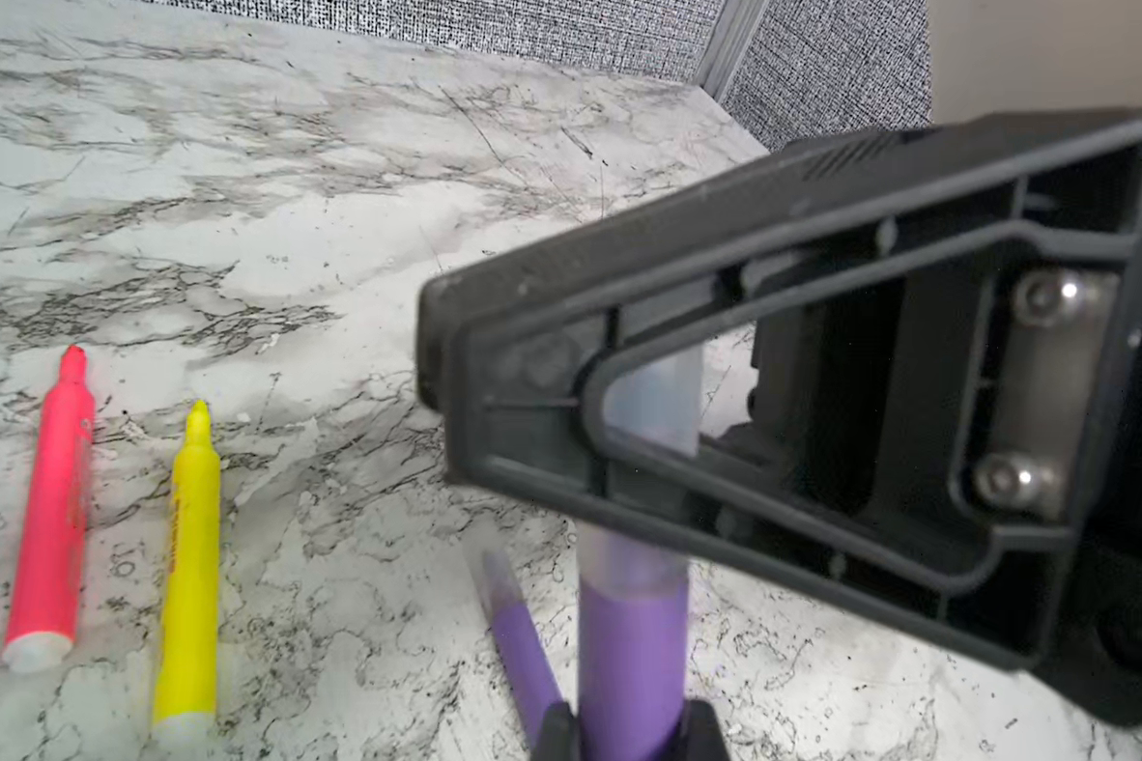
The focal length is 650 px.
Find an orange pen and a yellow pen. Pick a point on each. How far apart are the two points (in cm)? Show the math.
Orange pen: pixel (42, 623), depth ~ 18.6 cm
Yellow pen: pixel (189, 606), depth ~ 20.4 cm
Offset across the image ~ 3.1 cm
Depth offset = 20.4 - 18.6 = 1.8 cm
Distance = sqrt(offset across the image**2 + depth offset**2) = sqrt(3.1**2 + 1.8**2) = 3.6 cm
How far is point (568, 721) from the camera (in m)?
0.086
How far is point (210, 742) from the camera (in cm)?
19.4
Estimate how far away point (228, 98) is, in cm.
41.8
